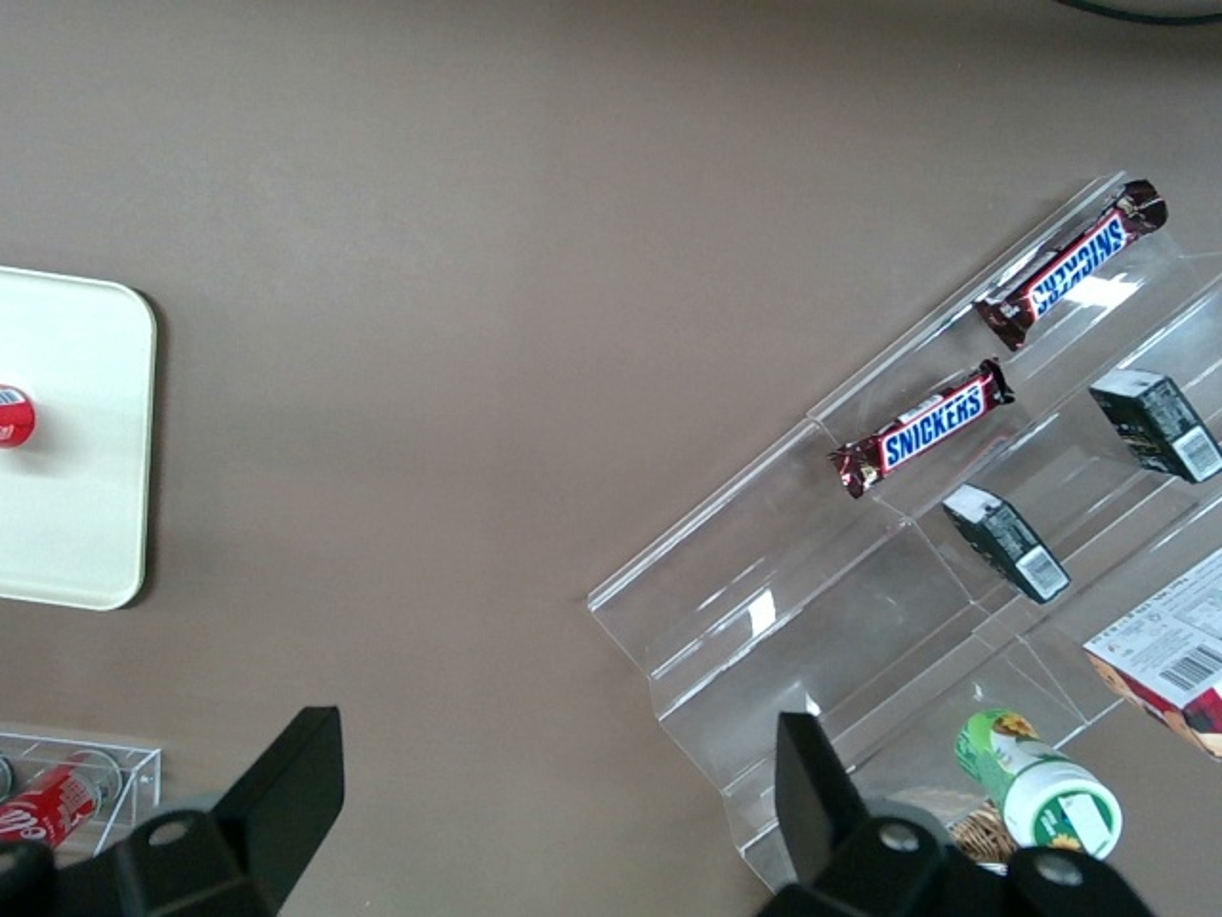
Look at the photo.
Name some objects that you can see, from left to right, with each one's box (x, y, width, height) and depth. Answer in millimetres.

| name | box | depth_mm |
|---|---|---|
| clear plastic display rack | [588, 174, 634, 714] | 616 |
| chocolate candy bar | [829, 359, 185, 138] | 531 |
| small black box | [943, 485, 126, 119] | 467 |

